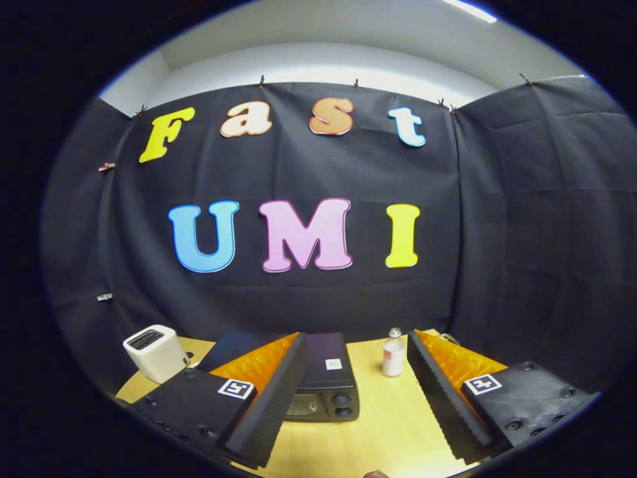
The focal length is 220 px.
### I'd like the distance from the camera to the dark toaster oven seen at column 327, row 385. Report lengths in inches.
12.4 inches.

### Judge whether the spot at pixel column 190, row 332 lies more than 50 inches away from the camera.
No.

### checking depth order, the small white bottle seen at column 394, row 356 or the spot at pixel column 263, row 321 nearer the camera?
The small white bottle seen at column 394, row 356.

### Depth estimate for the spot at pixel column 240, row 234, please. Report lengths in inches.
34.1 inches.

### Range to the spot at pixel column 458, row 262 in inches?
37.6 inches.

